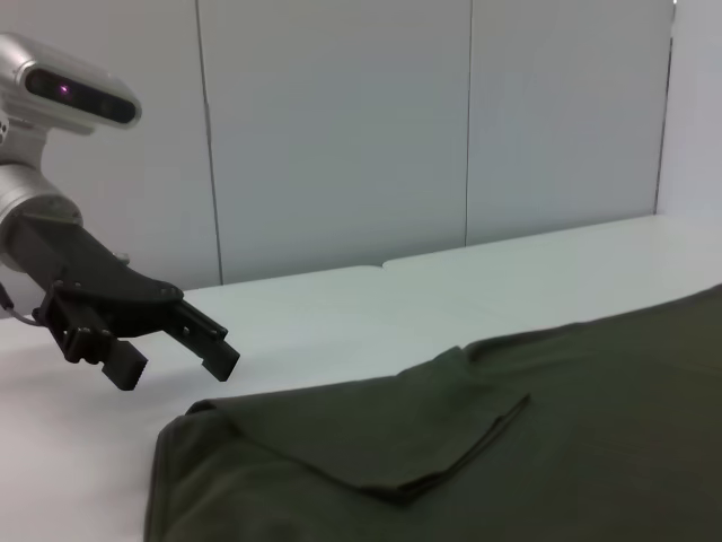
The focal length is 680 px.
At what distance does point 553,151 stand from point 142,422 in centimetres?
81.0

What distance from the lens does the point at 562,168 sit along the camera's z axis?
112.1cm

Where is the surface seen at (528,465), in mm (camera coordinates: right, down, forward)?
(100, 119, 425)

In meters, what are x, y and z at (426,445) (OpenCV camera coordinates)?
(0.039, 0.113, 0.449)

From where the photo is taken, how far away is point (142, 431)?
50.7cm

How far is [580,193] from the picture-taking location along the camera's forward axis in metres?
1.150

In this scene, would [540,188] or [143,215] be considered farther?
[540,188]

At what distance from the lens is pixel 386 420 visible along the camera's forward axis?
19.05 inches

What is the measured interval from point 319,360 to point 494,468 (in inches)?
9.26

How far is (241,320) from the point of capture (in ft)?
2.429

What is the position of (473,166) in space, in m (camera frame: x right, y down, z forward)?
(0.163, -0.163, 1.048)

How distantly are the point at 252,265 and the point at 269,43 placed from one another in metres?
0.291

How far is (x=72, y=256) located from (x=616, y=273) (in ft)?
2.106

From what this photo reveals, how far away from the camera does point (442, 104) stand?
99.8 centimetres

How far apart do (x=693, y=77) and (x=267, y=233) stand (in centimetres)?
74.0

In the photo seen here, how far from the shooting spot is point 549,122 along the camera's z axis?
1.087 meters

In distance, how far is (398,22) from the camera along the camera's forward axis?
0.939m

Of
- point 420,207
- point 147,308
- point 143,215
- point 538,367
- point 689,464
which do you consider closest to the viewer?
point 689,464

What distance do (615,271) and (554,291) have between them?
0.128 m

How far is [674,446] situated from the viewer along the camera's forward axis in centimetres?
44.5

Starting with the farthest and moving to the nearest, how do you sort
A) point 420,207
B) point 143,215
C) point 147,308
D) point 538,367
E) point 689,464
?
point 420,207 > point 143,215 > point 538,367 > point 147,308 > point 689,464

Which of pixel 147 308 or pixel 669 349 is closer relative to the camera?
pixel 147 308

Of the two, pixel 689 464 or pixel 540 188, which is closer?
pixel 689 464
